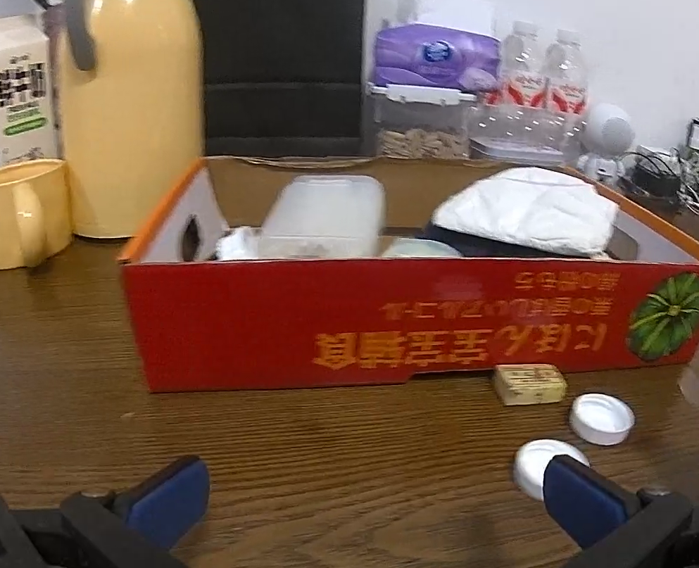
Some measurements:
From the camera, how far is pixel <299, 71>?
A) 315 mm
B) 183 mm
C) 107 mm
D) 542 mm
D
Find the distance between pixel <564, 407> and the camera.
A) 102 mm
B) 158 mm
C) 245 mm
C
Verify: pixel <112, 220> has smaller depth from the camera than pixel <517, 39>.
A) Yes
B) No
A
What's the camera depth reading for pixel <643, 549>?
A) 38 mm
B) 66 mm
C) 22 mm
B
What is the direct line distance between pixel <517, 39> and pixel <564, 407>?
A) 798 mm
B) 284 mm
C) 566 mm
D) 401 mm
C
Estimate depth: pixel <448, 42>.
A) 74 mm
B) 142 mm
C) 270 mm
D) 516 mm
D
